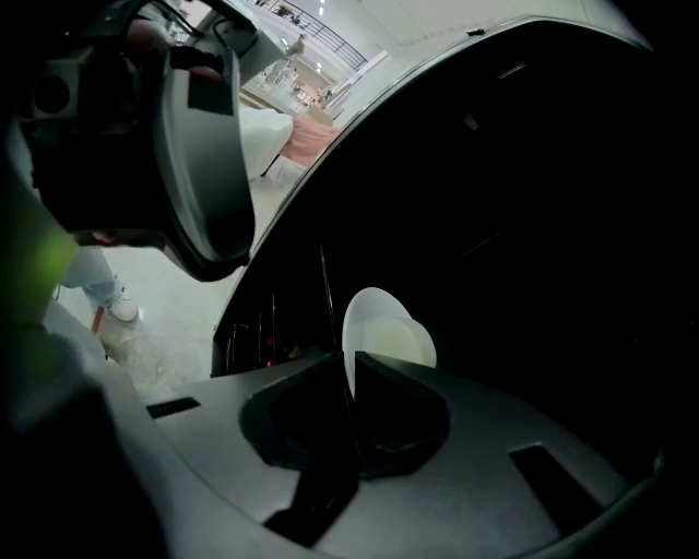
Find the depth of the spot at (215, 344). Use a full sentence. The spot at (215, 344) lies at roughly 45.9 centimetres from the camera.
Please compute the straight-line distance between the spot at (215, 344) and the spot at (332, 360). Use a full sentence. The distance from the spot at (215, 344) to the spot at (332, 360) is 61.6 centimetres.
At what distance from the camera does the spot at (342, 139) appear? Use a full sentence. The z-distance from the camera to the spot at (342, 139) is 11.1 centimetres.
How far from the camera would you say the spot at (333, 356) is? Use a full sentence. The spot at (333, 356) sits 9.6 centimetres from the camera.
